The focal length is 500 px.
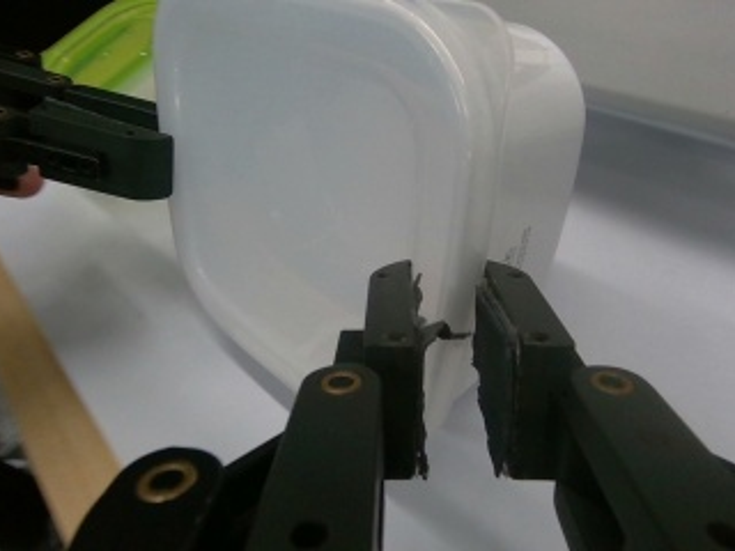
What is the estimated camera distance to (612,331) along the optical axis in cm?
16.5

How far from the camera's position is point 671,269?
0.547 ft

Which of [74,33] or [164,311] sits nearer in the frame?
[164,311]

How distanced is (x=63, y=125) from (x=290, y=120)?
78mm

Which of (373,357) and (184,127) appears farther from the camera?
(184,127)

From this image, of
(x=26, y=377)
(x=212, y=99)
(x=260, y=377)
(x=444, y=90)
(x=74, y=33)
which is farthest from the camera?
(x=74, y=33)

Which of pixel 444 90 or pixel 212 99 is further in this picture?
pixel 212 99

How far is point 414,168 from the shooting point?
10.2cm

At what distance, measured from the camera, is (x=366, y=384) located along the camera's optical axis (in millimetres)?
68

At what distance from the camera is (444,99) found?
0.295 feet

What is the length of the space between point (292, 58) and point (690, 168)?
0.504 feet

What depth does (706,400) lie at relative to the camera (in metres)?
0.14

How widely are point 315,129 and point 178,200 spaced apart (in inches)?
3.14

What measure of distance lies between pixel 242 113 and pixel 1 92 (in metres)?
0.10

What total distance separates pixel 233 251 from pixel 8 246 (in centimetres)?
24.0

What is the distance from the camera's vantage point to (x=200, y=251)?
0.19 meters

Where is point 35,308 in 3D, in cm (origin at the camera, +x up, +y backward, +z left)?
(-1.9, -29.1, 18.5)

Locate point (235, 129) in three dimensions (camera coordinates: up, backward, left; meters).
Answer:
(0.046, -0.161, 0.041)

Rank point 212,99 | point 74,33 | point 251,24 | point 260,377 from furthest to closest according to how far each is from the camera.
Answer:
point 74,33, point 260,377, point 212,99, point 251,24

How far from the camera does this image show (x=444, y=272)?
0.10m

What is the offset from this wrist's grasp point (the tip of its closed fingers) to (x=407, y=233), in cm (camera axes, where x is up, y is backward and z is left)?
(1.6, 0.0, 0.8)

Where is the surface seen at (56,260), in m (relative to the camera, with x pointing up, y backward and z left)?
(0.009, -0.307, 0.183)

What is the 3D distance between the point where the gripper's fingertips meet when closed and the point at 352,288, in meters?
0.04

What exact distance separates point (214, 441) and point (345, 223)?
11.9 centimetres

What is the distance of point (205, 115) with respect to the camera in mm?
166

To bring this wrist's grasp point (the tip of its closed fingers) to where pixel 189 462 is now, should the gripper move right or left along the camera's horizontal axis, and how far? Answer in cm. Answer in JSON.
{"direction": "left", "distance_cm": 3.7}

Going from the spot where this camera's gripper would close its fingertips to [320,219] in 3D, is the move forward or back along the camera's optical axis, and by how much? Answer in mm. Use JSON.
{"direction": "forward", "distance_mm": 35}
